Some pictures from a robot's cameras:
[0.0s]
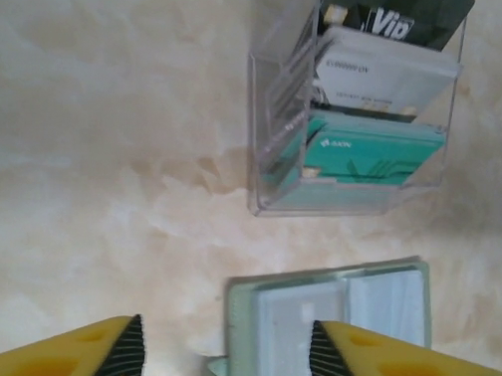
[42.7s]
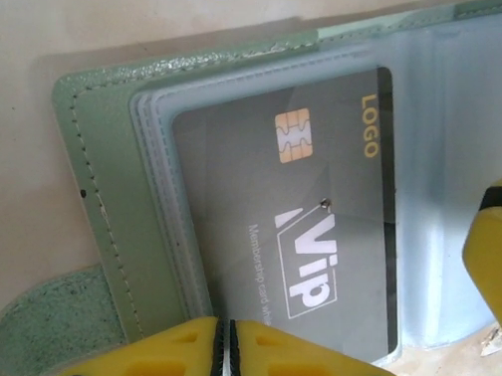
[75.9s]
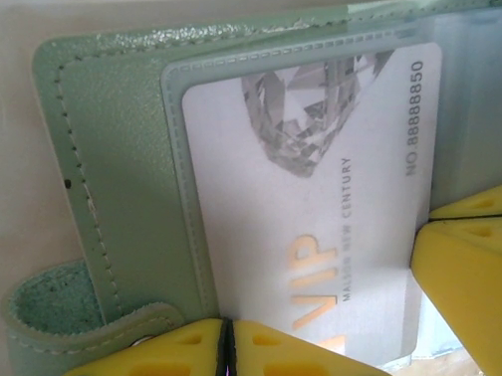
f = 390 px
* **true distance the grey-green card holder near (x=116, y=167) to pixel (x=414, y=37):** 68 mm
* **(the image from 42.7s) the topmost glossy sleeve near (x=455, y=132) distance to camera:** 106 mm
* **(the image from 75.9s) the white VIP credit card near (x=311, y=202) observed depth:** 87 mm
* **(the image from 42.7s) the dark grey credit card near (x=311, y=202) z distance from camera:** 97 mm
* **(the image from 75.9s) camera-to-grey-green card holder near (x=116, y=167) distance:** 68 mm
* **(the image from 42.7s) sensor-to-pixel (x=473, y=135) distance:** 109 mm
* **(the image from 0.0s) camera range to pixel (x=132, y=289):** 195 mm
